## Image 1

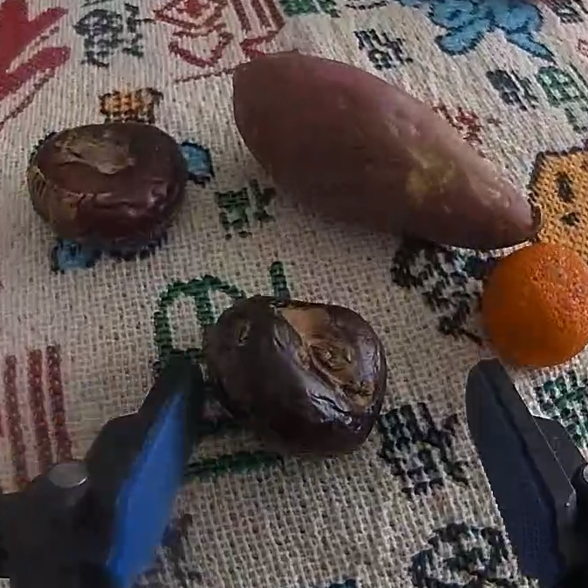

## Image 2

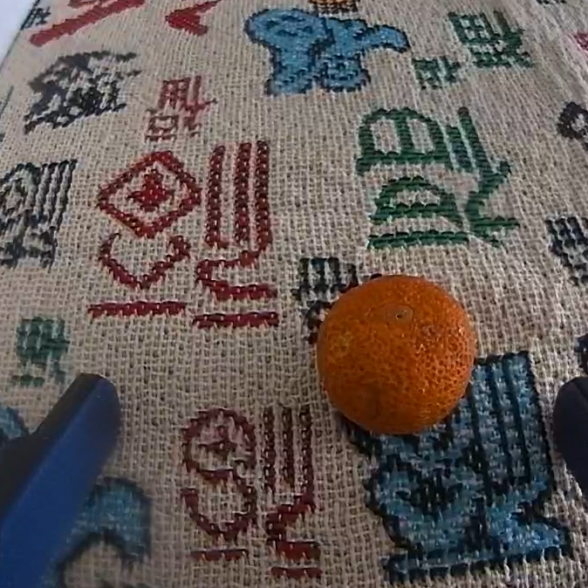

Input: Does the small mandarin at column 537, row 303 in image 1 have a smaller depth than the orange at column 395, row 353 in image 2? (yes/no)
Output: no
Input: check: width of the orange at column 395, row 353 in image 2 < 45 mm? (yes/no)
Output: yes
